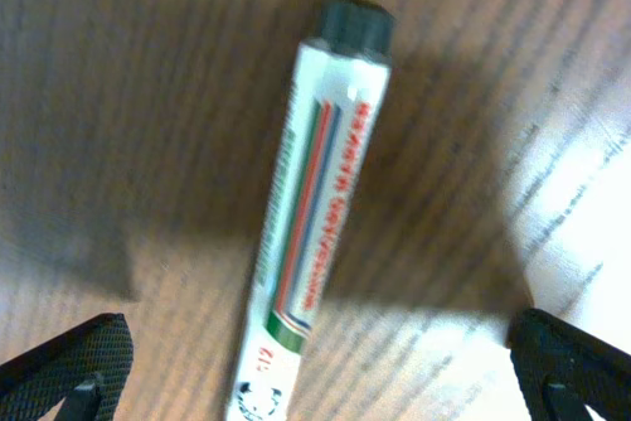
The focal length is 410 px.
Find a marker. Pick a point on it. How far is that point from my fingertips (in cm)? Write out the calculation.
Where the fingertips would meet: at (316, 342), depth ≈ 9.5 cm
Marker: at (341, 69), depth ≈ 6.7 cm
Ahead = object depth − fingertip depth = 6.7 − 9.5 = -2.8 cm
Right of the fingertips ≈ 0.4 cm
Down from the fingertips ≈ -5.5 cm
Straight-line distance = √(ahead² + right² + down²) = √((-2.8)² + 0.4² + (-5.5)²) = 6.2 cm
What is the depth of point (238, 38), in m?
0.081
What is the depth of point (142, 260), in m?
0.103
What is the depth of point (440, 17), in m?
0.075
